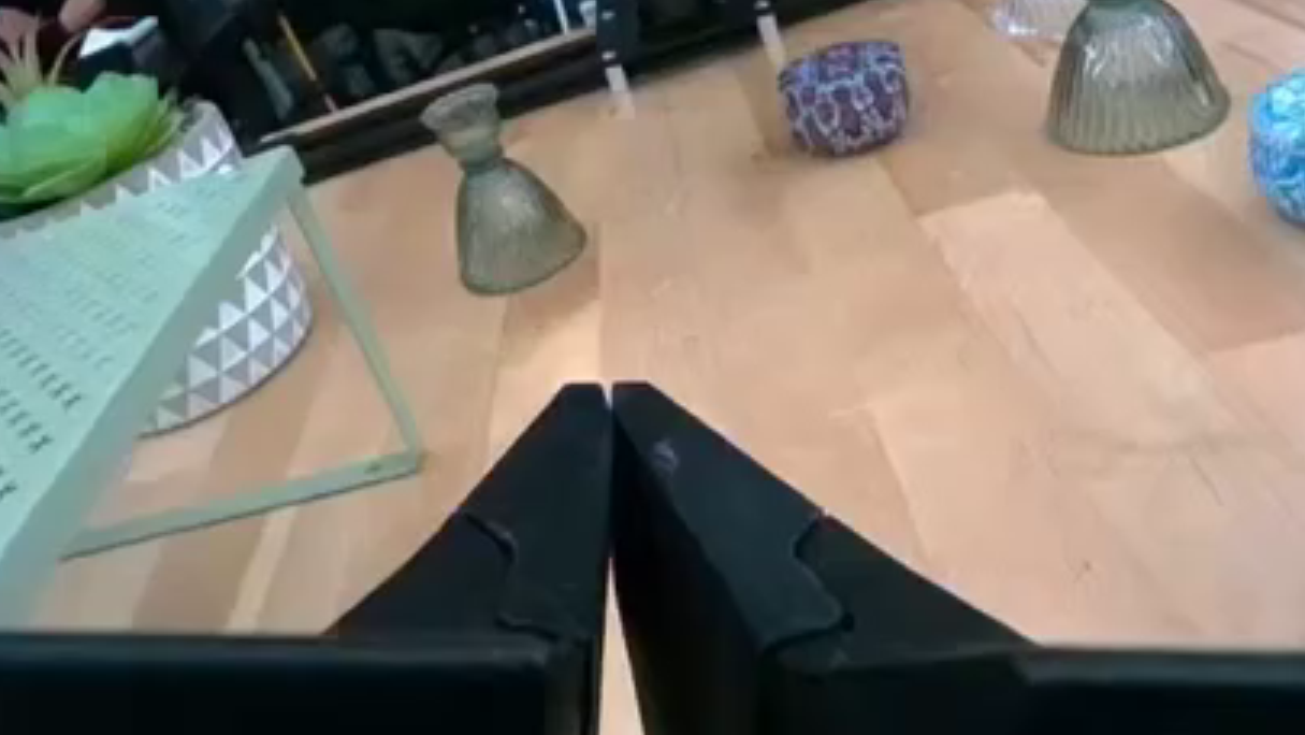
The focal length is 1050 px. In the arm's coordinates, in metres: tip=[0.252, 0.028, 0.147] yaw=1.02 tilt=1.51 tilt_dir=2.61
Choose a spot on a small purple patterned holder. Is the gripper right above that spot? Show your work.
Small purple patterned holder: pixel (839, 85)
Where the gripper would land: below the image
Error right in the image ≈ 0.119 m
Error up in the image ≈ 0.405 m
Image right, in the arm's axes = (cos(yaw), sin(yaw)) = (cos(1.02), sin(1.02)) = (0.523, 0.852)
Image up, in the arm's axes = (-sin(yaw), cos(yaw)) = (-0.852, 0.523)
Move = error right × image right + error up × image up = 0.119 × (0.523, 0.852) + 0.405 × (-0.852, 0.523) = (-0.283, 0.313) m
Goal = tip + move = (0.252, 0.028) + (-0.283, 0.313) = (-0.031, 0.341) m
Length of the move = √((-0.283)² + 0.313²) = 0.422 m
Lined up (within 0.02 m)? 0.422 ≥ 0.02, so no
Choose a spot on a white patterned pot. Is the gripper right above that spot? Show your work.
White patterned pot: pixel (252, 336)
Where the gripper would land: below the image
Error right in the image ≈ -0.195 m
Error up in the image ≈ 0.375 m
Image right, in the arm's axes = (cos(yaw), sin(yaw)) = (cos(1.02), sin(1.02)) = (0.523, 0.852)
Image up, in the arm's axes = (-sin(yaw), cos(yaw)) = (-0.852, 0.523)
Move = error right × image right + error up × image up = -0.195 × (0.523, 0.852) + 0.375 × (-0.852, 0.523) = (-0.421, 0.030) m
Goal = tip + move = (0.252, 0.028) + (-0.421, 0.030) = (-0.169, 0.058) m
Length of the move = √((-0.421)² + 0.030²) = 0.422 m
Lined up (within 0.02 m)? 0.422 ≥ 0.02, so no
